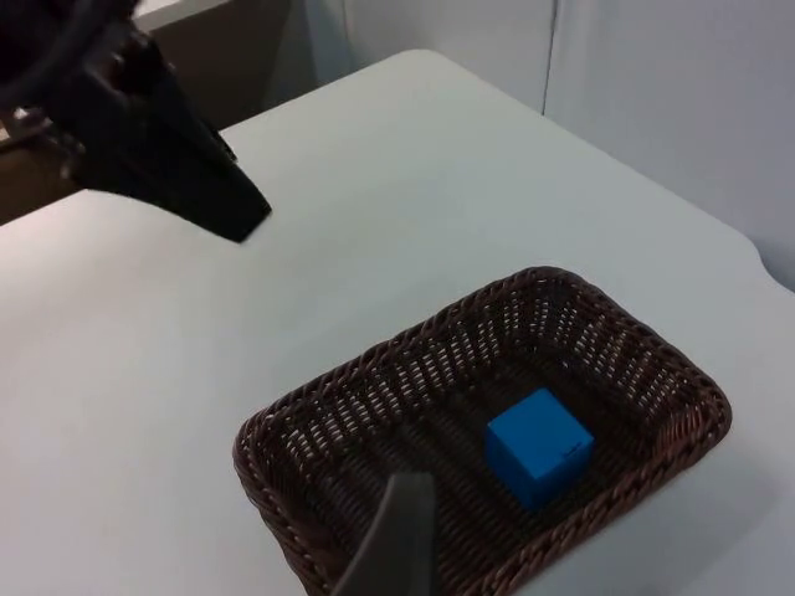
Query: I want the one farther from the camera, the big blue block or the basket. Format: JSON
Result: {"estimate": "basket"}
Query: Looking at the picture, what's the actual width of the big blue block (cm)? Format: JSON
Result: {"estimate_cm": 6.6}
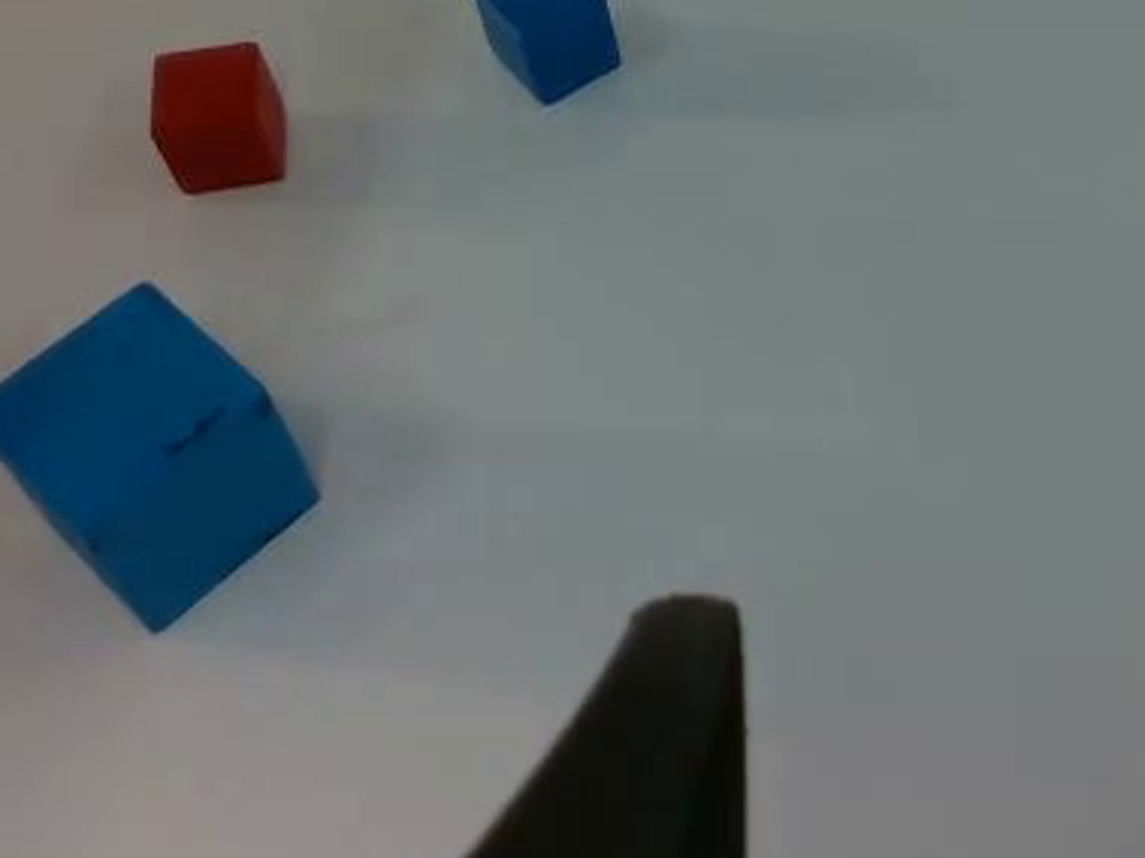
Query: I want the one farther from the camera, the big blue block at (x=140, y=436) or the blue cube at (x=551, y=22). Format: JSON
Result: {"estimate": "blue cube"}
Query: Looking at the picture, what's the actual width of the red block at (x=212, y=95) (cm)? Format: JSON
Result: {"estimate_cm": 3.6}
